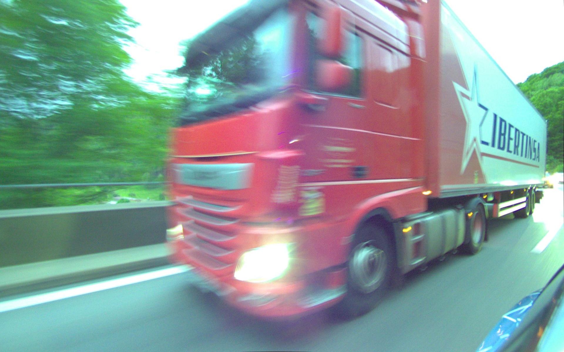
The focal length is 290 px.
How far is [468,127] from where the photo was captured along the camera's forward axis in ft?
16.4

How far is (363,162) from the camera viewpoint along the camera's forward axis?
9.85ft

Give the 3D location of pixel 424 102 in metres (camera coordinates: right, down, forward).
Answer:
(1.94, -0.89, 3.87)

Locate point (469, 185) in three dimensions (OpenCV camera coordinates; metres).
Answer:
(3.29, 0.22, 5.02)

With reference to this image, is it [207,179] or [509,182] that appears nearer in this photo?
[207,179]

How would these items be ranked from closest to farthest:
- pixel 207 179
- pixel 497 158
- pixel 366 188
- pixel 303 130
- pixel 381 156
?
pixel 303 130, pixel 366 188, pixel 381 156, pixel 207 179, pixel 497 158

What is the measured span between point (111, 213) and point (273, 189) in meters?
3.43

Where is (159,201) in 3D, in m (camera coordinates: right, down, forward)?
(-2.28, 0.54, 5.59)

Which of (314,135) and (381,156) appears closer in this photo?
(314,135)

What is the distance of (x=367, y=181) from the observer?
3021 mm

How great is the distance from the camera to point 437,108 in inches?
169

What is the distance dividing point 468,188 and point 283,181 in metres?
3.99

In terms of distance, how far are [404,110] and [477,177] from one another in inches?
117

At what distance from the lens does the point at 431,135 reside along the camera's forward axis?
3.96 m

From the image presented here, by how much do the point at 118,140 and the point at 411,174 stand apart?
54.9 feet

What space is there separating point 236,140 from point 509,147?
7.40 metres

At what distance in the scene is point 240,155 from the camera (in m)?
3.34

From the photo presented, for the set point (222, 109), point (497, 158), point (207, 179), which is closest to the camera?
point (222, 109)

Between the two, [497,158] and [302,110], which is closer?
[302,110]

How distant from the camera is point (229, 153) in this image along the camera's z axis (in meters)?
3.52

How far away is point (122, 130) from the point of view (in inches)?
569

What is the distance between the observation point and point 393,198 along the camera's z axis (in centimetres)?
330

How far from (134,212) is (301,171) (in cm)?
378
